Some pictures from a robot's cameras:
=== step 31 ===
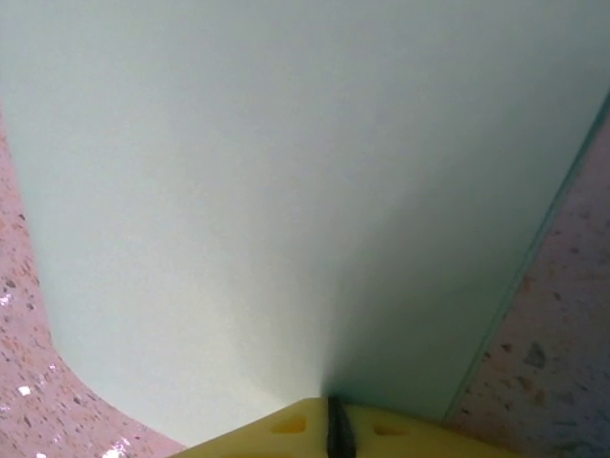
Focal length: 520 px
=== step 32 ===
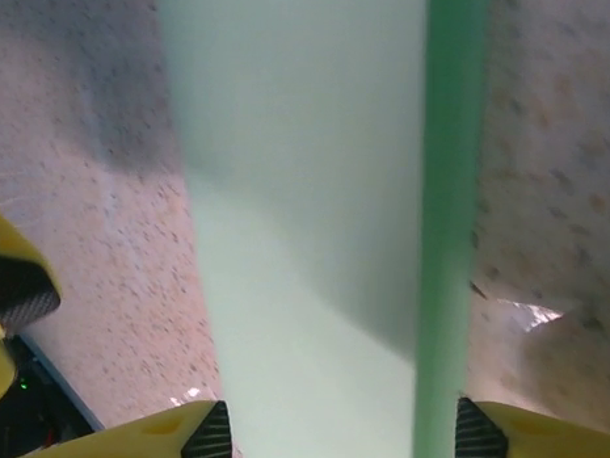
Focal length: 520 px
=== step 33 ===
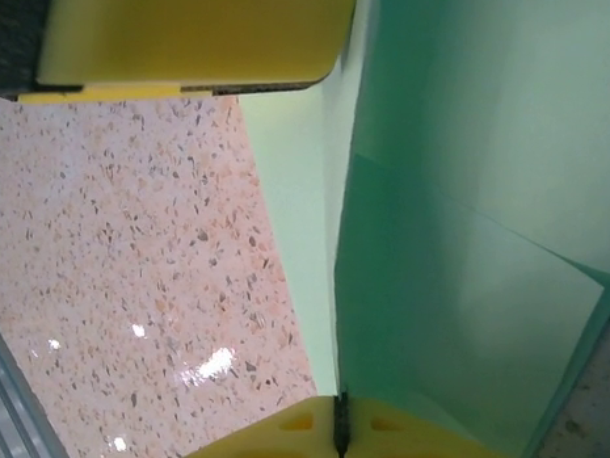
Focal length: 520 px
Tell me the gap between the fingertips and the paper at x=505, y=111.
The gap from the gripper tips to the paper at x=505, y=111 is around 61 mm.

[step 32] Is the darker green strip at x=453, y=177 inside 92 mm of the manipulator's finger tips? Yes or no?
Yes

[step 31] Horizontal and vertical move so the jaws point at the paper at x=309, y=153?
To center the paper at x=309, y=153 on the tool axis, the gripper moves 5 mm left and 52 mm up.

